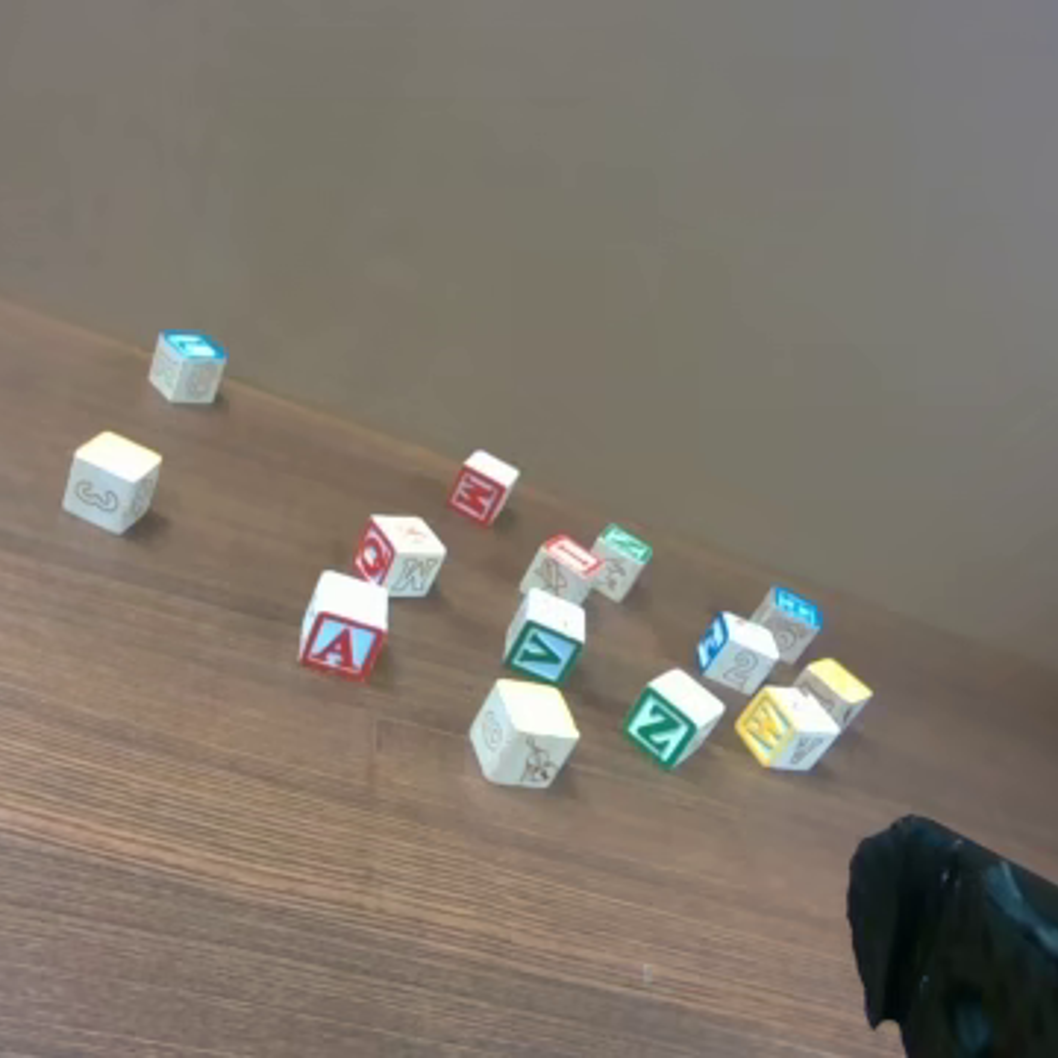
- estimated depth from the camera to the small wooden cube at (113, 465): 41 cm
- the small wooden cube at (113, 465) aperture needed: 4 cm
